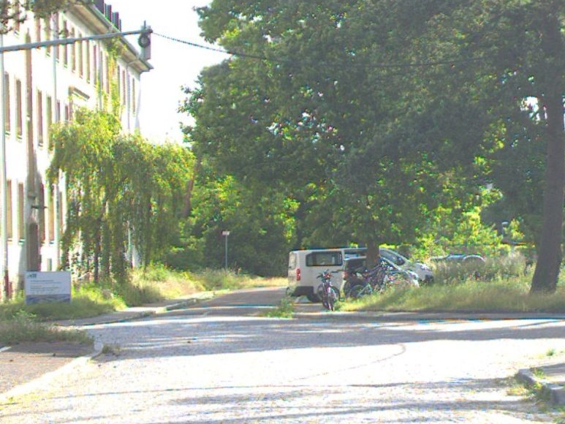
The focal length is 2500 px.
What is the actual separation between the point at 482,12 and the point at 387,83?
10.5 metres

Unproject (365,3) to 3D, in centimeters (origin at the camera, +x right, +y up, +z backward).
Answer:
(260, 655, -7924)

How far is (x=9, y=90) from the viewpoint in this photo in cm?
7815

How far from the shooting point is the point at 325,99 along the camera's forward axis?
77074mm

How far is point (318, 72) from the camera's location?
77.6m

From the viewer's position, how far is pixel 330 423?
2206cm

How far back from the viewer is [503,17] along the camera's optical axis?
6631 centimetres

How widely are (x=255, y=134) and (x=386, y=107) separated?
4770 mm

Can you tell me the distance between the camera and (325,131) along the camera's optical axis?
77907 mm

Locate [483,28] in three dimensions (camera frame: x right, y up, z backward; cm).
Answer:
(508, 462, -6329)

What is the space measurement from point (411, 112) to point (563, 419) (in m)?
53.9

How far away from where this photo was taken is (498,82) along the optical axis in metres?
63.0

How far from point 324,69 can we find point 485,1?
47.7ft

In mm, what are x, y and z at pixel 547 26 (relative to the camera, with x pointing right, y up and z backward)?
(6925, 4820, -65396)

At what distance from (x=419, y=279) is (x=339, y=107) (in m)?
7.34

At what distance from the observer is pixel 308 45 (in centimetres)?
7788

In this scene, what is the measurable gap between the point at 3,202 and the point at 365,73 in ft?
38.1

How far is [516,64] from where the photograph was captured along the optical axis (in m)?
63.4
